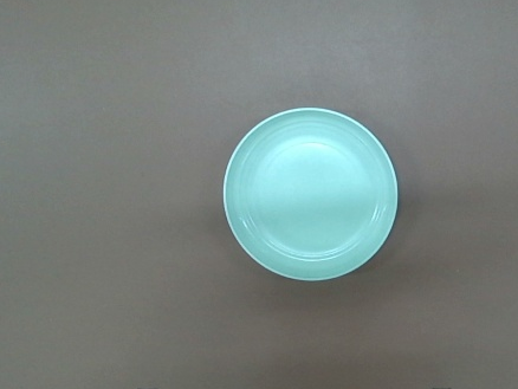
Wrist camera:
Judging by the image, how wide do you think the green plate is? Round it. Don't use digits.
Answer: twenty centimetres
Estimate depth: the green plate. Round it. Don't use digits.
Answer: fifty-four centimetres
